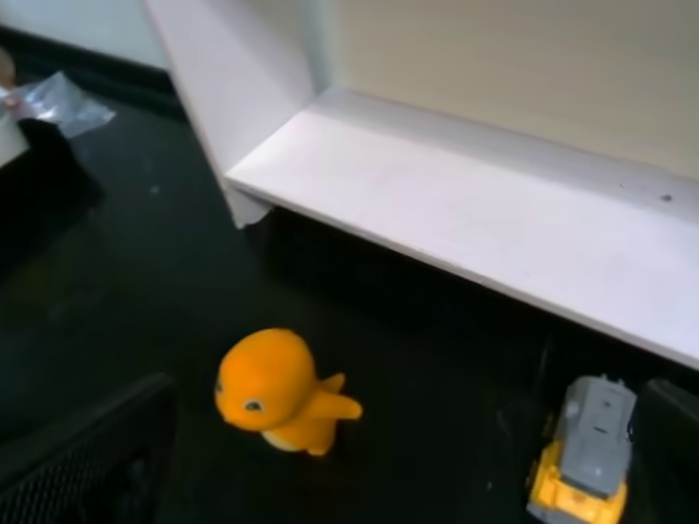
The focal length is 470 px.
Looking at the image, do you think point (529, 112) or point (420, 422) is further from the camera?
point (529, 112)

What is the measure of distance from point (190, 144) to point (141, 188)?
0.361 ft

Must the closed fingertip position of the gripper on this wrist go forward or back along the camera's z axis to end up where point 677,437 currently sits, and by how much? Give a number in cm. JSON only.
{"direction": "back", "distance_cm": 2.0}

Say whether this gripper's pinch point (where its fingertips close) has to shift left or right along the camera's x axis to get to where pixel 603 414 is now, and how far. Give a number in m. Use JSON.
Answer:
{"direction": "right", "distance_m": 0.172}

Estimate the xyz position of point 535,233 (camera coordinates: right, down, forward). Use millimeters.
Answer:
(164, -25, 405)

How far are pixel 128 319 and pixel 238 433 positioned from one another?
195 mm

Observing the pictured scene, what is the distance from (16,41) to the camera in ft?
3.314

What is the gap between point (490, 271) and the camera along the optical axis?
1.267ft

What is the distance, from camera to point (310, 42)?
0.564 meters

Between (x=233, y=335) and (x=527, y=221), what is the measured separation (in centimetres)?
31.0

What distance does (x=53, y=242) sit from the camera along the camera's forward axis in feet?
2.070

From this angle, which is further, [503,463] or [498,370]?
[498,370]

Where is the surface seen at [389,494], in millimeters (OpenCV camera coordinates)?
(32, 184, 371)

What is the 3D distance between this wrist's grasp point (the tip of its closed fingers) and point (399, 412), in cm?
33.5

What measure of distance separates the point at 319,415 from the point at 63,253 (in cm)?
44.6

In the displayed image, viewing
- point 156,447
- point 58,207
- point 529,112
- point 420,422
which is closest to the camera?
point 156,447

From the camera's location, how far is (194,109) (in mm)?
473

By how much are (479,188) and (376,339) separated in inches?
7.06

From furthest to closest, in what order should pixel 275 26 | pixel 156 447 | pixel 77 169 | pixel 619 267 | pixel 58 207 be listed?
pixel 77 169, pixel 58 207, pixel 275 26, pixel 619 267, pixel 156 447

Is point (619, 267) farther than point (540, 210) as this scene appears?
No

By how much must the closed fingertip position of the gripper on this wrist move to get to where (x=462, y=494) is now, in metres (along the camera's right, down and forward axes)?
(0.083, 0.146, 0.267)

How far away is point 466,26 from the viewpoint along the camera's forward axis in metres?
0.446

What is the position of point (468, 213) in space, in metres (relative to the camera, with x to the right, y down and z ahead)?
(0.111, -0.045, 0.433)

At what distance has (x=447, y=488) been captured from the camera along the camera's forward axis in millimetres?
367

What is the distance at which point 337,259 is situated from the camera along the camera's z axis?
54.3 centimetres

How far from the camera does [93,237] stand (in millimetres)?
626

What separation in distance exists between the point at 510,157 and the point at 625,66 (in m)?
0.127
